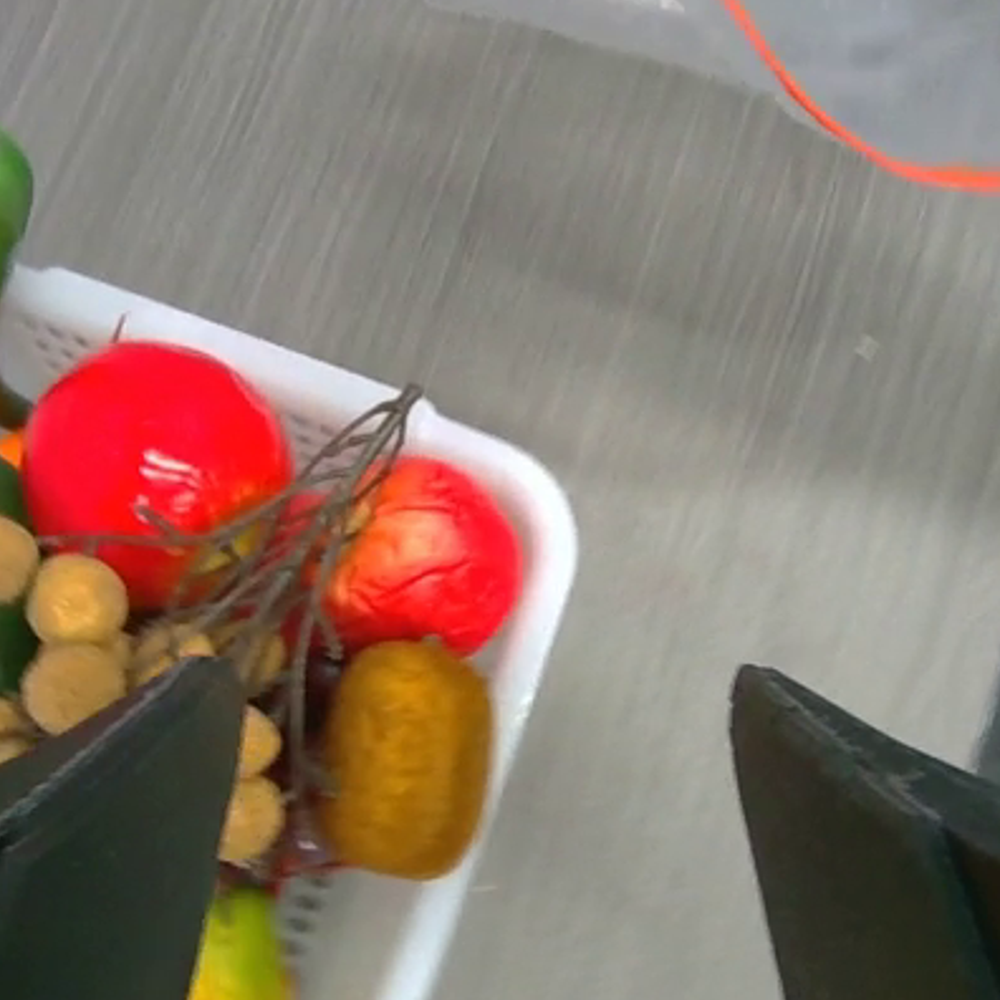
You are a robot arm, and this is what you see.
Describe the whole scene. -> A plastic basket filled with assorted fruit, some of it round and red, sits on a grey, streaked surface. Two dark gripper fingers reach in from the bottom of the view, and a curved orange strip crosses the top right corner.
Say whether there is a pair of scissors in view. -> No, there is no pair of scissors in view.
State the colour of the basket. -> The basket is white.
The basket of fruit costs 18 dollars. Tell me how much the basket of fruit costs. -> The basket of fruit costs 18 dollars.
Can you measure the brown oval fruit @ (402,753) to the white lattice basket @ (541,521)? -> ~95 mm
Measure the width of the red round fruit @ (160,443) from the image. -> ~67 mm
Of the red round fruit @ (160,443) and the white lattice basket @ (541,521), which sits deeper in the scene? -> the white lattice basket
